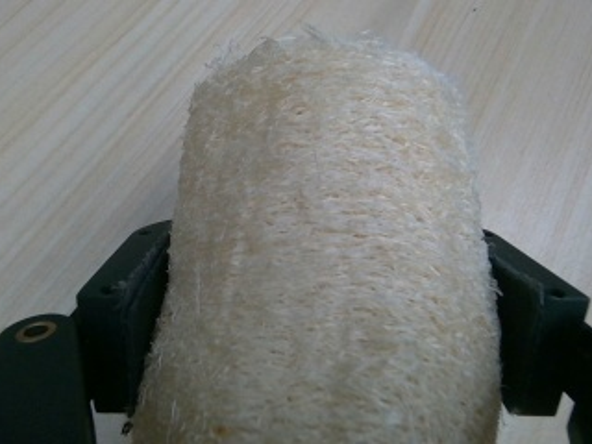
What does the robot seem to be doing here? Gripping or grasping an object
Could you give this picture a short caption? Fibrous beige cylinder between dark gripper jaws
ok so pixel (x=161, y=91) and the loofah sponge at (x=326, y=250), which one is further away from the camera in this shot pixel (x=161, y=91)
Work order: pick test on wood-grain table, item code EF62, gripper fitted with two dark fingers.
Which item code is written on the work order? EF62
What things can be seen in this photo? A pale, fibrous cylinder, two dark gripper fingers and a light wood-grain surface.
